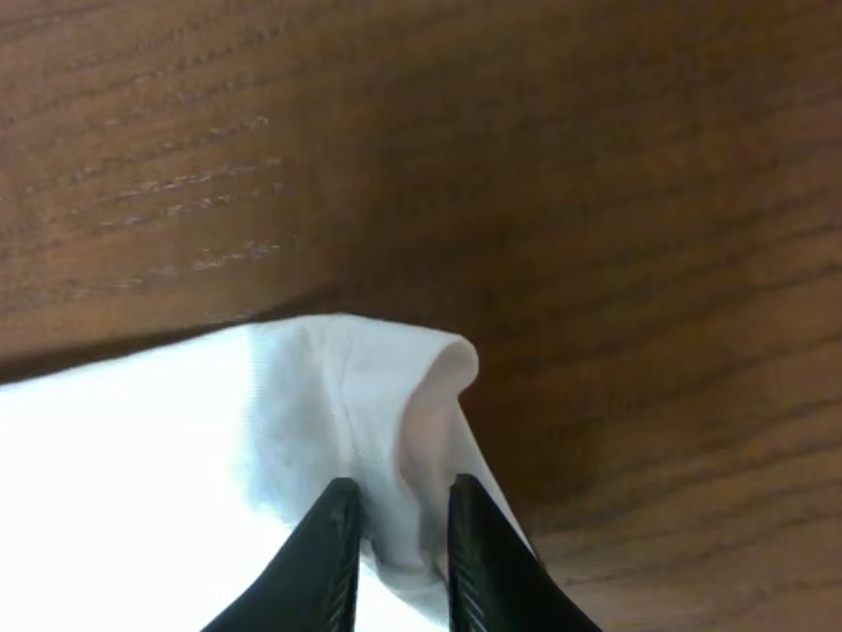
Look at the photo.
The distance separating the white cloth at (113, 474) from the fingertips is 0.06 m.
